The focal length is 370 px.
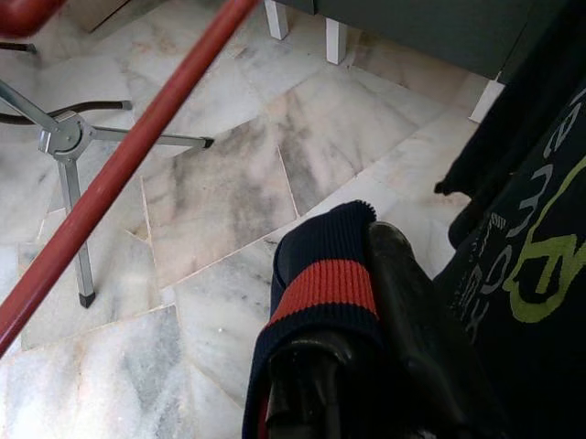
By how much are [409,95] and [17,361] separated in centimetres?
103.5

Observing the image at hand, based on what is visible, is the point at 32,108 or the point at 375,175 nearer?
the point at 32,108

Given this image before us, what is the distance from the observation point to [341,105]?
904 mm

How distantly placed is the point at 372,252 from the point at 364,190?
0.74 metres

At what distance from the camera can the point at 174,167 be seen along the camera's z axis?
2.950ft

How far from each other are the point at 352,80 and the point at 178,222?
54.7 centimetres

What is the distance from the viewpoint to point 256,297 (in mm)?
743

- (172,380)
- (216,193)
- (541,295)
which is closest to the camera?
(541,295)

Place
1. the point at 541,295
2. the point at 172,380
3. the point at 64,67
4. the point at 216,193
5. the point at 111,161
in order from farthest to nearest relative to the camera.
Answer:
the point at 64,67 → the point at 216,193 → the point at 172,380 → the point at 541,295 → the point at 111,161

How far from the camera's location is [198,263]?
2.597 ft

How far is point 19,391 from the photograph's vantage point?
732mm

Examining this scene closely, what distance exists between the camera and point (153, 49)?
1072mm

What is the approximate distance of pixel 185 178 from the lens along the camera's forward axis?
0.88 m

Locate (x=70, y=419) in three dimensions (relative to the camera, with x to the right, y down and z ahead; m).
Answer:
(-0.426, 0.385, 0.699)

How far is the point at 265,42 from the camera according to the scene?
3.366ft

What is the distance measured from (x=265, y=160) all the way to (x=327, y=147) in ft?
0.49

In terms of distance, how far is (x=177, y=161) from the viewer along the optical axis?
0.91 metres

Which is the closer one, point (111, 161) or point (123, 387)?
point (111, 161)

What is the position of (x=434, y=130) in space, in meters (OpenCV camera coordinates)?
(0.315, -0.193, 0.840)

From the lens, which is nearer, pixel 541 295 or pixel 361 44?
pixel 541 295

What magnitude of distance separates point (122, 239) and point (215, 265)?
237 millimetres

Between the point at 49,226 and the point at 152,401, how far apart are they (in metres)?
0.49

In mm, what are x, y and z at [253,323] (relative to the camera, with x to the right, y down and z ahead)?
(-82, 210, 723)
